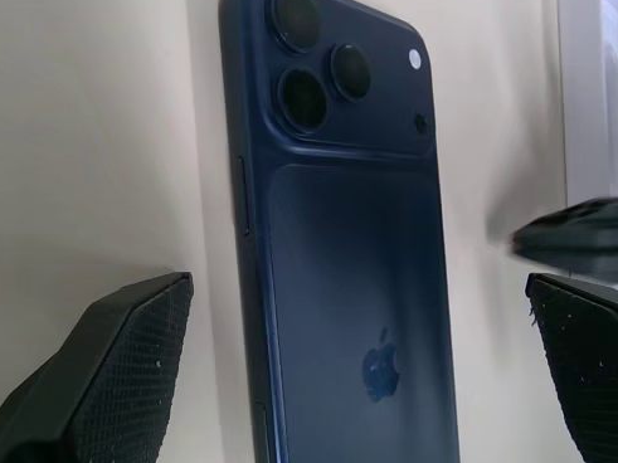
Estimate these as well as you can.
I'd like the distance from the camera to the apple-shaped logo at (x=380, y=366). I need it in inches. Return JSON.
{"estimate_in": 5.2}

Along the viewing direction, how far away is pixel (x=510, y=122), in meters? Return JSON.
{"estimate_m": 0.205}

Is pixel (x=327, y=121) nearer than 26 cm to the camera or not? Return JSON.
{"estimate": true}

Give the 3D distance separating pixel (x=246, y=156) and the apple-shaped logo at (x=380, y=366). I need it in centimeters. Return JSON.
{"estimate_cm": 6.7}

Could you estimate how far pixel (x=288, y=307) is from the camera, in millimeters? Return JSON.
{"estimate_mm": 110}

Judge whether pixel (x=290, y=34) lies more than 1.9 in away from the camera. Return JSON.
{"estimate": true}

